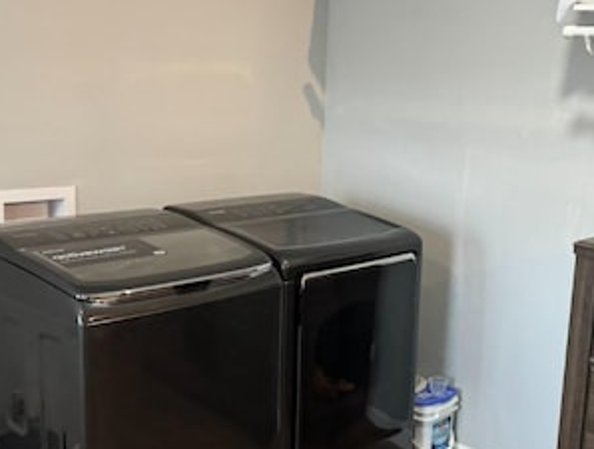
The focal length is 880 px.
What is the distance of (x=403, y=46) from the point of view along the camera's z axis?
338cm

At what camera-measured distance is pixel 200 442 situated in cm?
235

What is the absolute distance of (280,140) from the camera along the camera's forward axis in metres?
3.55

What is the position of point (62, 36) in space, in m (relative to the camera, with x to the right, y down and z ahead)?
(-0.74, -0.59, 2.84)

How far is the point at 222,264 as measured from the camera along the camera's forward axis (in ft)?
7.78

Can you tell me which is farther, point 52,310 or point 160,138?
point 160,138

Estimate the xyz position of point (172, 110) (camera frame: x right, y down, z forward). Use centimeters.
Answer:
(-44, -40, 317)

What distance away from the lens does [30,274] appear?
7.34 ft

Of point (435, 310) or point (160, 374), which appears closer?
point (160, 374)

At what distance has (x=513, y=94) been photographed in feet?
10.0

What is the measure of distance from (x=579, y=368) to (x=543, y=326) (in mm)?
533

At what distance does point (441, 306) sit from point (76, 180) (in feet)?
4.67

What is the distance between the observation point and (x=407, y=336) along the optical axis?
2.99 m

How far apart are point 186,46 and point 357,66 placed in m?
0.75

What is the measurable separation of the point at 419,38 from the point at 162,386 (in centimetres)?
175

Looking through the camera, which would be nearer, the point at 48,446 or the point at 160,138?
the point at 48,446

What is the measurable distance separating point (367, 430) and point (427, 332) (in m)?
0.69

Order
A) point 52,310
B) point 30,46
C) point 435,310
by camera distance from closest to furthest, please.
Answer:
point 52,310 < point 30,46 < point 435,310

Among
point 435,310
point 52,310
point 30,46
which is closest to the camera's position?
point 52,310

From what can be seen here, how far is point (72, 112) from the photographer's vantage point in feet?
9.50

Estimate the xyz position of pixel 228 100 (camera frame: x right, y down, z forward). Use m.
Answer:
(-0.26, -0.46, 3.34)

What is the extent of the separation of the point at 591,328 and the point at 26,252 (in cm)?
155

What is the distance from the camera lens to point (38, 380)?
2257 mm
